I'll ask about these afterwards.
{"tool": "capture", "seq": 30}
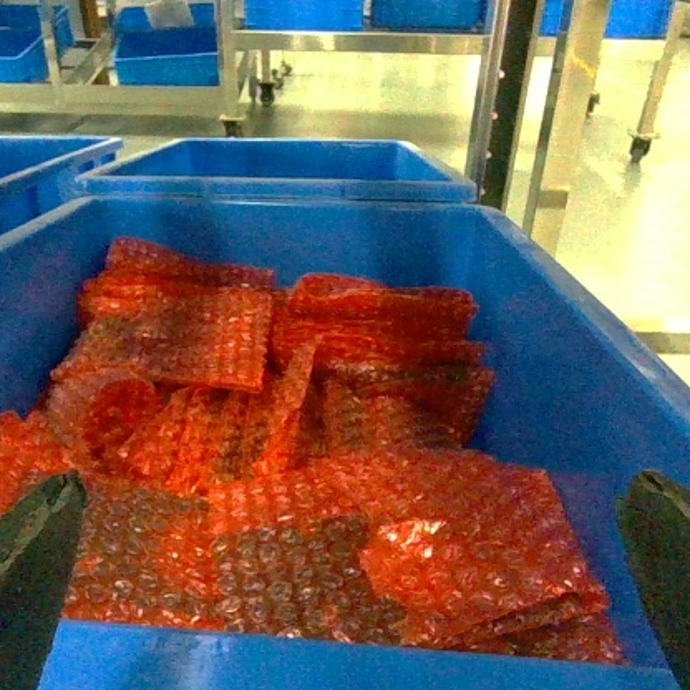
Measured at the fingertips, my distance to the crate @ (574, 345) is 9.6 inches.
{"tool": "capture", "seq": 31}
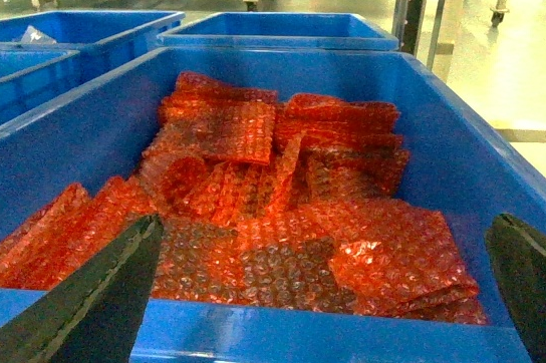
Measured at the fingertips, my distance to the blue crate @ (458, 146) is 9.6 inches.
